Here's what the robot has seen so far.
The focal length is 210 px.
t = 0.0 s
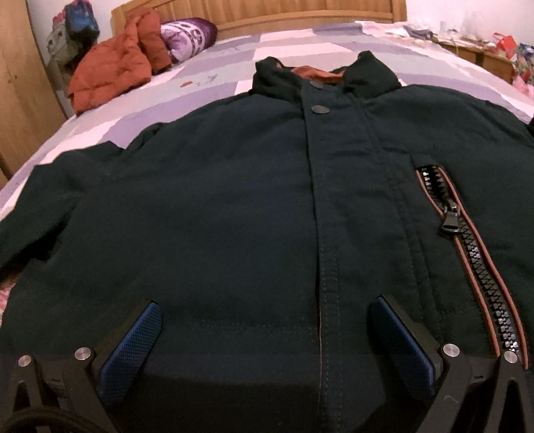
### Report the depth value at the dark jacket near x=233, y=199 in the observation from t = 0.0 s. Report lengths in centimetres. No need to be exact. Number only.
13

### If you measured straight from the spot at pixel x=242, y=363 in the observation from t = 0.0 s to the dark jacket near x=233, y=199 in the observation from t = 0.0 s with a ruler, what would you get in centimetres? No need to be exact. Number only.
10

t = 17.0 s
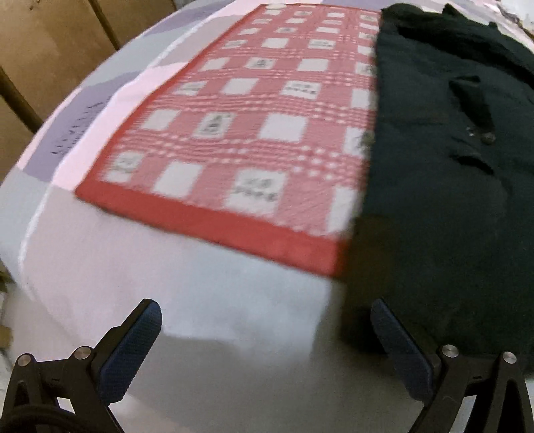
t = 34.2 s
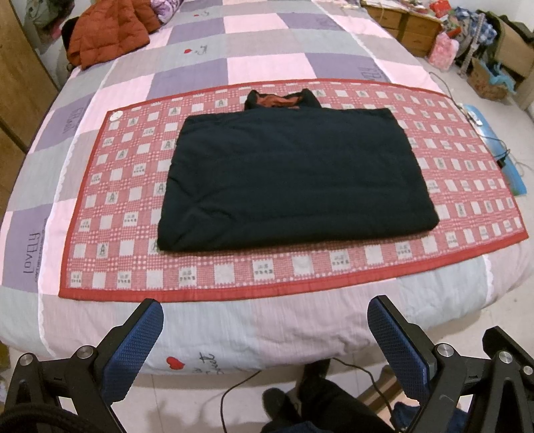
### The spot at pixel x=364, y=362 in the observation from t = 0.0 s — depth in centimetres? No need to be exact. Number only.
7

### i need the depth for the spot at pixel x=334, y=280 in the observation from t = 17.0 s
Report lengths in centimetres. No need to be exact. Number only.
13

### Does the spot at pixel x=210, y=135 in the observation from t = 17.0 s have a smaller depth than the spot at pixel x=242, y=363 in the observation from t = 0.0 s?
No.

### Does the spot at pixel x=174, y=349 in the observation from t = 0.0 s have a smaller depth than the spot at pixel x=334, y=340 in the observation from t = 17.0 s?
Yes.

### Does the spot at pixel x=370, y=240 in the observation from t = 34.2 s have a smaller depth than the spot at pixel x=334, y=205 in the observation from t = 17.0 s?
No.

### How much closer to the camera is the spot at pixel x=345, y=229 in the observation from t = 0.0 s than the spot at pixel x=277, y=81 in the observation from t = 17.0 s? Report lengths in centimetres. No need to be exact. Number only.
11

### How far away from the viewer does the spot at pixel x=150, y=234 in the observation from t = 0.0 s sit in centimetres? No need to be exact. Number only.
13

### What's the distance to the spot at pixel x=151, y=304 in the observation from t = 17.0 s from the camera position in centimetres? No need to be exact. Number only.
9

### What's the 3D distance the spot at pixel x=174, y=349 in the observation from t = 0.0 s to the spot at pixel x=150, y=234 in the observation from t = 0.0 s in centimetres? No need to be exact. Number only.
7

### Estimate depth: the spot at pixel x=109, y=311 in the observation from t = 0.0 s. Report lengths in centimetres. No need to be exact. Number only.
10

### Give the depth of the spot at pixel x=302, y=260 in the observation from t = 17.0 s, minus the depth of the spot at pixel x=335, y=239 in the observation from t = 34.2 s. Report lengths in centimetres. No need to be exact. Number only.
-25

